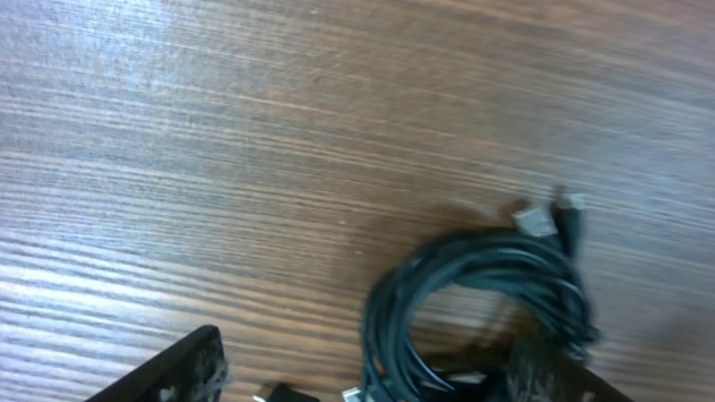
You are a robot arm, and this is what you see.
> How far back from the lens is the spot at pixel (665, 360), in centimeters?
around 20.3cm
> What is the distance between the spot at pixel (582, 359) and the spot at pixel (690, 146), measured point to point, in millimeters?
around 102mm
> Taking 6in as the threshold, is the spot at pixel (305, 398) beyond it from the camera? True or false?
true
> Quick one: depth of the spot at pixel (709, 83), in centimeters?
around 16.6cm
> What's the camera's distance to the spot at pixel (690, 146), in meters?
around 0.173m
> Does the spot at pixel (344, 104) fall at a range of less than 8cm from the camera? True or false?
false
